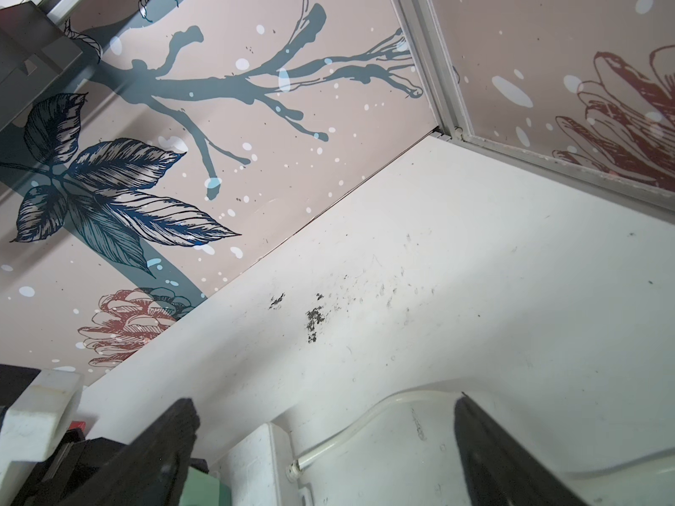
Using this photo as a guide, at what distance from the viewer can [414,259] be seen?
0.317 m

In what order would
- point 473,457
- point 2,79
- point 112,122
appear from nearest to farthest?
point 473,457 < point 2,79 < point 112,122

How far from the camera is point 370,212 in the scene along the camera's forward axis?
42.7 centimetres

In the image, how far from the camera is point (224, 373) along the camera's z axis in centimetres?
36.5

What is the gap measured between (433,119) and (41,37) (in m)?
0.542

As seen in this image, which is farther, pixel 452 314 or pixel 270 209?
pixel 270 209

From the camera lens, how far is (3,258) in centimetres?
47.4

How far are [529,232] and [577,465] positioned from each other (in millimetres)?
168

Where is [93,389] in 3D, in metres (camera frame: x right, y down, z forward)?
(-0.496, 0.258, 0.555)

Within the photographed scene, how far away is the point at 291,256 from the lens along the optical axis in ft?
1.542

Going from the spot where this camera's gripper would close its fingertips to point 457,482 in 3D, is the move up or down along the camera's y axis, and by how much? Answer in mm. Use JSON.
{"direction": "down", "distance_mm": 80}

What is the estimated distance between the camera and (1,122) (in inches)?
10.47

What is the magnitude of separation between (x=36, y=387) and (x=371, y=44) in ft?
1.722

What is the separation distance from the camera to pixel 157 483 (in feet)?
0.252

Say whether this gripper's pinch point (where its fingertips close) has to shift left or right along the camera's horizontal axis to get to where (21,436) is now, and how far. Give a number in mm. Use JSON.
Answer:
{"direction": "left", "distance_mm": 143}

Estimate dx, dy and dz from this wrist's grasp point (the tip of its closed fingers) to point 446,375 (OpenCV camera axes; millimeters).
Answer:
(87, 37, 125)

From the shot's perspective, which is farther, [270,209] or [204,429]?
[270,209]

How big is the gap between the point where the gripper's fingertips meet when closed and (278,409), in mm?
216

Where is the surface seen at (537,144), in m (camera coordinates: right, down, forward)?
(0.257, -0.132, 0.378)

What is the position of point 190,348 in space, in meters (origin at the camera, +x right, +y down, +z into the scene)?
(-0.240, 0.146, 0.453)

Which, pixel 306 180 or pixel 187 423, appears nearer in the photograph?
pixel 187 423

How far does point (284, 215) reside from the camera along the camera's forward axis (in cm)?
54.9

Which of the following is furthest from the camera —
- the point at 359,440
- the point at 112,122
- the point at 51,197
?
the point at 51,197

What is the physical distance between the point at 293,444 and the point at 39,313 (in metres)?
0.620

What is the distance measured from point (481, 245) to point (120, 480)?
0.294 metres

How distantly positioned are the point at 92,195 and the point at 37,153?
0.286 feet

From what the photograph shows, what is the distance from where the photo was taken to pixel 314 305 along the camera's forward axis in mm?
356
